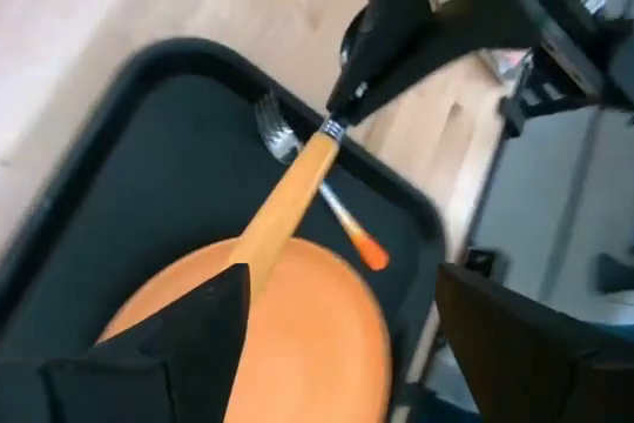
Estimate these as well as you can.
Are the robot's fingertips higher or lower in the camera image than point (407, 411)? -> higher
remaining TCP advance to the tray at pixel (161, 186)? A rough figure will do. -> approx. 7 inches
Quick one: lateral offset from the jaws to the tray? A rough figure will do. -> 5 inches to the left
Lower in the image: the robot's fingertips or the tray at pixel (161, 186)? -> the robot's fingertips
